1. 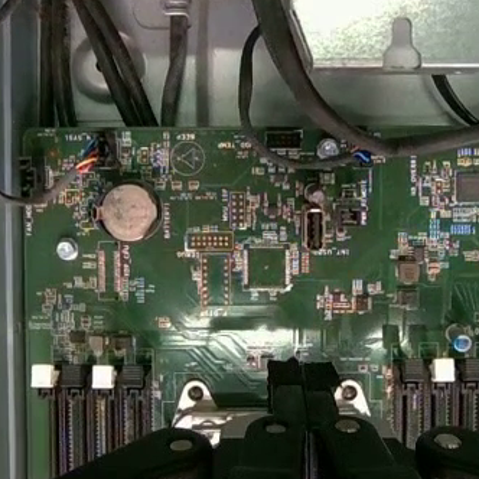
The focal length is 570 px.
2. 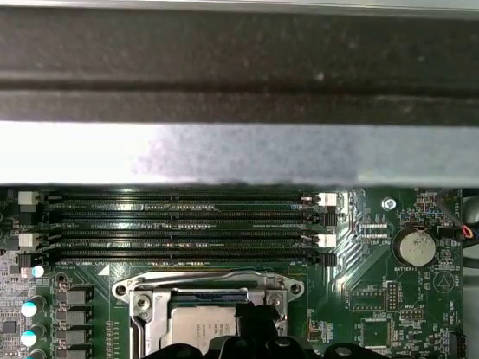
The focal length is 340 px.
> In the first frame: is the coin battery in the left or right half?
left
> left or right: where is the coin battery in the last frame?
right
